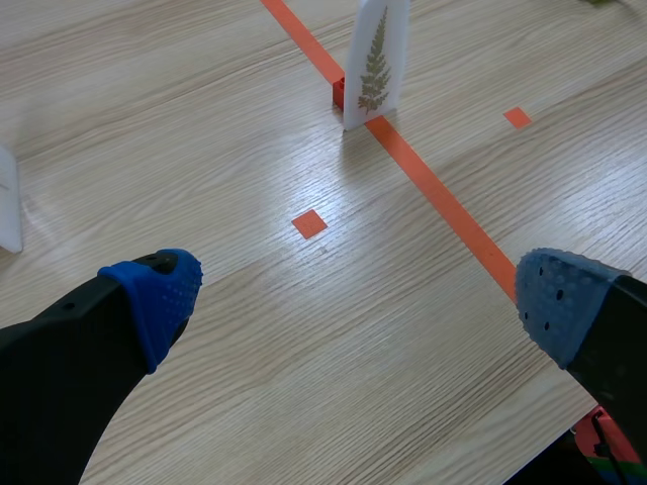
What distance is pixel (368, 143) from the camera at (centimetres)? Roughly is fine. ~33 centimetres
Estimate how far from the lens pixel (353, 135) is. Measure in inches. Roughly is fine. ~13 inches
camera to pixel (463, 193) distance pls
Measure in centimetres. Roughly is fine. ~31 centimetres
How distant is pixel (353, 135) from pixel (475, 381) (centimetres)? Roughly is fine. ~21 centimetres
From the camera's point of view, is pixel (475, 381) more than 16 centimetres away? yes
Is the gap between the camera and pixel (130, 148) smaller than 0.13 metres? no
